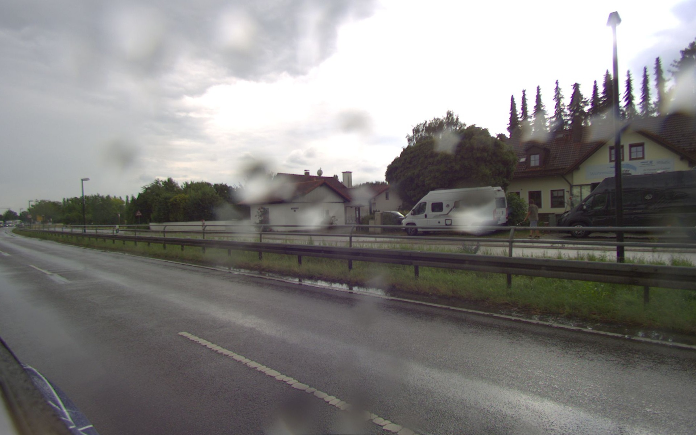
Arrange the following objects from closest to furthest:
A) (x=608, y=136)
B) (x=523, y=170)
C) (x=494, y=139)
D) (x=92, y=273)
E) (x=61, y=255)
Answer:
(x=92, y=273)
(x=61, y=255)
(x=494, y=139)
(x=608, y=136)
(x=523, y=170)

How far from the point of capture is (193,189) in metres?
44.3

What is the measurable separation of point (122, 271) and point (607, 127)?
35436 mm

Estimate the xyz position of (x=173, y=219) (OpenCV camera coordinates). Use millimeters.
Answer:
(-19717, 348, 42071)

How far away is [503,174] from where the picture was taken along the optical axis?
952 inches

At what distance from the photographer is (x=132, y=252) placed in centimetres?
1795

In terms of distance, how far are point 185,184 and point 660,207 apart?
51909mm

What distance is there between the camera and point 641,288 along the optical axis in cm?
610

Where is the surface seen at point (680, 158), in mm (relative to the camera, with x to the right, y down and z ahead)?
(22152, -3678, 23686)

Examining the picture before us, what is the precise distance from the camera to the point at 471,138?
23445 mm

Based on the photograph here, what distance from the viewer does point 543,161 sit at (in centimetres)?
2969

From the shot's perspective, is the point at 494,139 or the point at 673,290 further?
the point at 494,139

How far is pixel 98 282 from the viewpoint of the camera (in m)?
9.13

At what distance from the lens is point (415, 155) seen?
2543 cm

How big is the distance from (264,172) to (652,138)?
3580 centimetres

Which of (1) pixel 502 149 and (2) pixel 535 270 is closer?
(2) pixel 535 270

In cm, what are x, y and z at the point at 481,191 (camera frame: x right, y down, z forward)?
(731, -125, 1909)

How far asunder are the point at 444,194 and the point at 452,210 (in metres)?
1.01

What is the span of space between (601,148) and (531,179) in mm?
5131

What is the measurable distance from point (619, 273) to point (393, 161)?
22414 mm

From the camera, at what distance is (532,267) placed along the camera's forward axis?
20.3 ft

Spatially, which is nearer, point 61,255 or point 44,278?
point 44,278

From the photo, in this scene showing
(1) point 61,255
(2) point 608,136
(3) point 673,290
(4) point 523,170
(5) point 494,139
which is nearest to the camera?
(3) point 673,290
